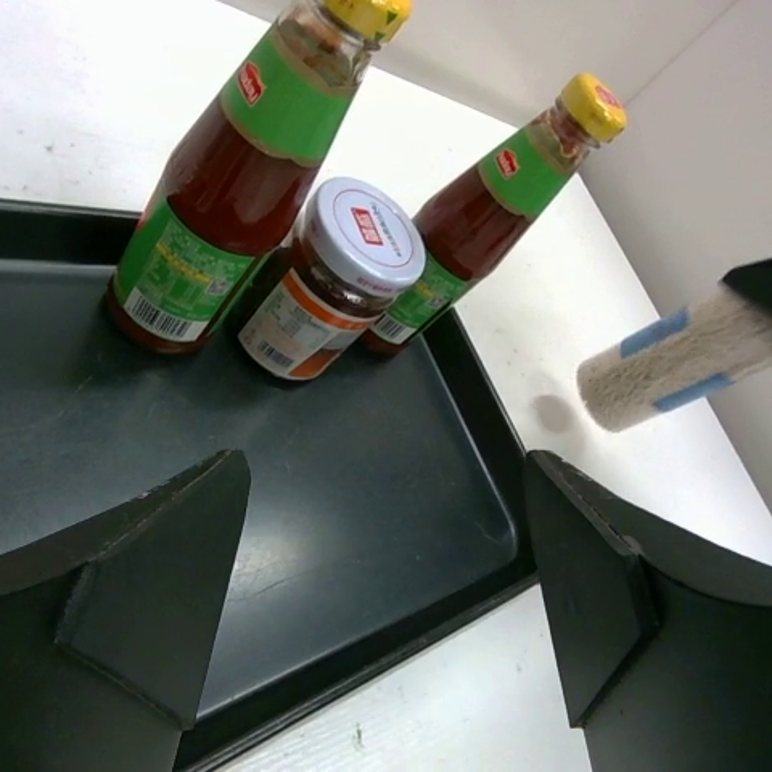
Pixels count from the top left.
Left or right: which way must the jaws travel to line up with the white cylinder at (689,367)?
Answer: right
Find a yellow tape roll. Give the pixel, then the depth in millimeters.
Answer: not found
